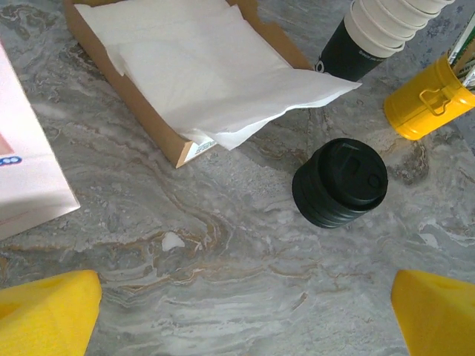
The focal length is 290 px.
Prompt: If you guide a person facing the camera toward the round black lid by clock directions, with 12 straight ahead, is it closer to 3 o'clock or 9 o'clock?
Response: 9 o'clock

Prompt: As the wrist camera sees it, which direction, right or left, brings the gripper toward contact with the round black lid?
Response: right

Prompt: To put the cup at the image centre by sliding the object itself, should it move left or right?
Response: left

